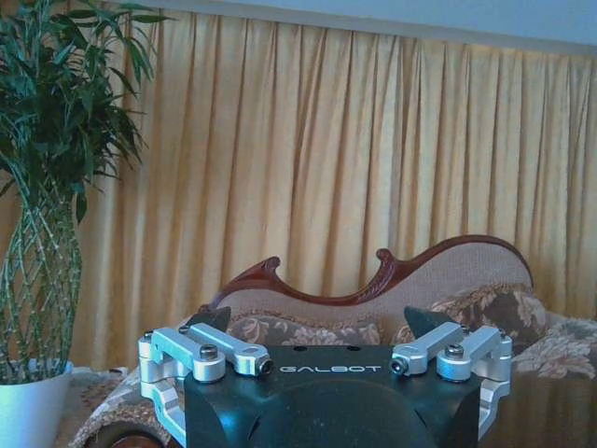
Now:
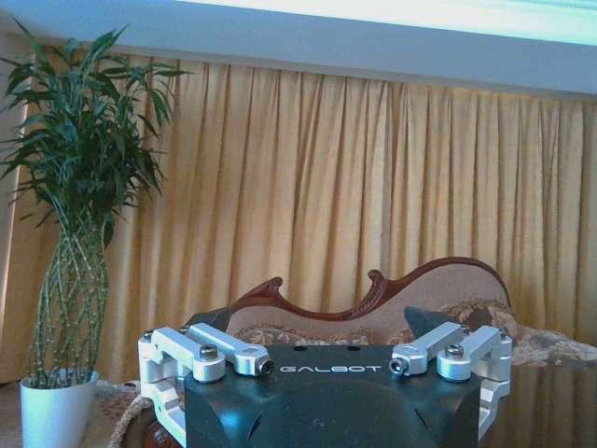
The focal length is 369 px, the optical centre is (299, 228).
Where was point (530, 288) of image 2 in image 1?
[549, 270]
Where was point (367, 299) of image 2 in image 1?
[374, 281]
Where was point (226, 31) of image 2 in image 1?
out of view
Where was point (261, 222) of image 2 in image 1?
[257, 195]
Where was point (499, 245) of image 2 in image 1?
[518, 221]
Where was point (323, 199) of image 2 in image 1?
[325, 170]
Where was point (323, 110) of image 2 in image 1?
[326, 69]
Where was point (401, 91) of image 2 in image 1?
[414, 47]
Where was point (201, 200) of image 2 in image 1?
[190, 170]
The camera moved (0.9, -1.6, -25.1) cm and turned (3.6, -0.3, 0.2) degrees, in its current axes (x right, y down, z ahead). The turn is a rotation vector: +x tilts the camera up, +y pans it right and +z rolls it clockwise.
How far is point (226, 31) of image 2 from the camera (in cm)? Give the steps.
In image 1: out of view, so can't triangulate
Estimated depth ≈ 211.5 cm
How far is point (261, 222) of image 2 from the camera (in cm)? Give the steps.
In image 1: (257, 195)
Lens distortion: small
With the camera's turn undone = (257, 195) rotated by (-3.6, 0.3, -0.2) degrees = (259, 218)
Shift in y = 218 - 222 = -4 px, too small to triangulate
Estimated depth ≈ 261.9 cm
